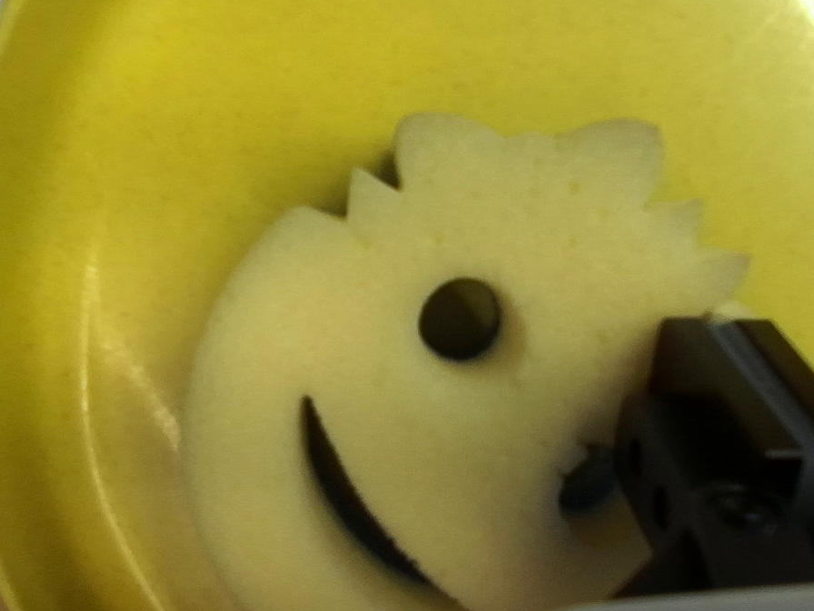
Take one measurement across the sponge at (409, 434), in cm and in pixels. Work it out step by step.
True size ≈ 9.8 cm
Edges: (224, 582), (698, 205)
Size in pixels = sqrt((698 - 224)^2 + (582 - 205)^2) = 606 px
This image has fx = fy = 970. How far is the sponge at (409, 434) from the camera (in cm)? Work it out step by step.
Distance = focal length * true size / size in pixels = 970 * 9.8 / 606 = 15.7 cm
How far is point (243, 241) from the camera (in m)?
0.191
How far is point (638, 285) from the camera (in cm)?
15.3
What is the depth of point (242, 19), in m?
0.184
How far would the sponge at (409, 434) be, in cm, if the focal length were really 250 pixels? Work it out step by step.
Distance = focal length * true size / size in pixels = 250 * 9.8 / 606 = 4.0 cm
